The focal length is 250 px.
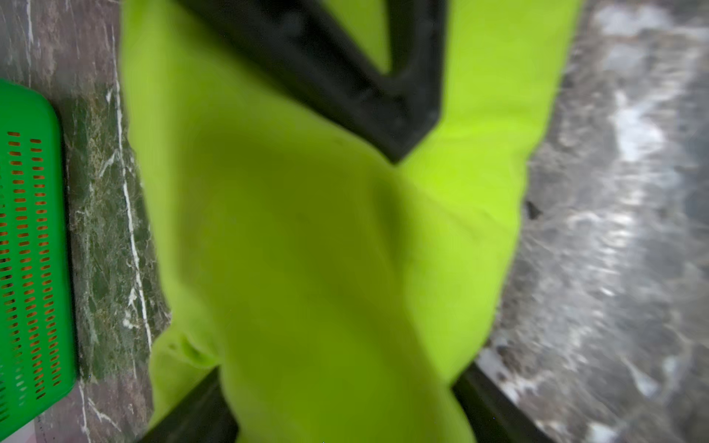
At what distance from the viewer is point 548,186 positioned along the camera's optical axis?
8.4cm

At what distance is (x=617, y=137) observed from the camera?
76 mm

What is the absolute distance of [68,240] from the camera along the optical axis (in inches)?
9.77

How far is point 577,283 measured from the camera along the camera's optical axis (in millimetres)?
84

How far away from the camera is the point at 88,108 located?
0.203m

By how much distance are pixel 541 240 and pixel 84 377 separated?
1.407 ft

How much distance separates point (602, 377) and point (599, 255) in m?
0.039

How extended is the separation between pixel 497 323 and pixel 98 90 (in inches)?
11.81

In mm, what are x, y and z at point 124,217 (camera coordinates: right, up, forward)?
(-178, 2, 198)

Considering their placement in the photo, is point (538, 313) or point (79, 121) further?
point (79, 121)

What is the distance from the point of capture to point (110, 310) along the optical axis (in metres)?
0.226

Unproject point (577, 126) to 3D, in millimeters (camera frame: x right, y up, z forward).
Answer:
(73, 28, 79)

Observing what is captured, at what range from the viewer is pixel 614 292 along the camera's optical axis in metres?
0.080

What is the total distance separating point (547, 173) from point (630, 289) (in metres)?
0.042

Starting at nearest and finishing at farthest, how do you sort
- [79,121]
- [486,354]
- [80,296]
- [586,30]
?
[586,30]
[486,354]
[79,121]
[80,296]

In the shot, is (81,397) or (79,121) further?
(81,397)

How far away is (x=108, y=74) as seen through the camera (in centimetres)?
18.5

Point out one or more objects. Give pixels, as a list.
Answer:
- basket (31, 230)
